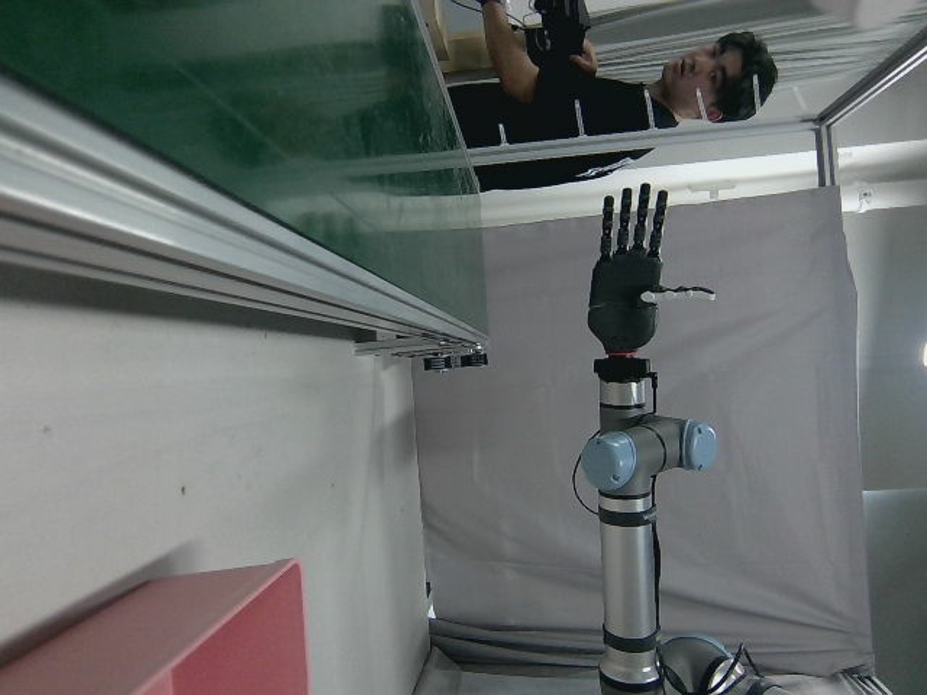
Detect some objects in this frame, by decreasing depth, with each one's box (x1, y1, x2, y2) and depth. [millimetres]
1. gray curtain: [413, 190, 872, 675]; 1406 mm
2. pink box: [0, 560, 310, 695]; 482 mm
3. green glass board: [0, 0, 488, 332]; 297 mm

